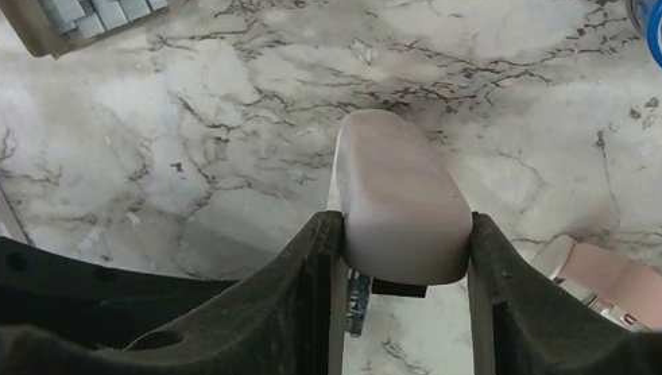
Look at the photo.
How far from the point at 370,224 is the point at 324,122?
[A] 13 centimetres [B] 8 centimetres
[A]
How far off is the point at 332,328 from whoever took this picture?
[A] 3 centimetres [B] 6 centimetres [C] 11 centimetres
[C]
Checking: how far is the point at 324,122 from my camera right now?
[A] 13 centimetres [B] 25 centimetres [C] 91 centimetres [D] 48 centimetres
[B]
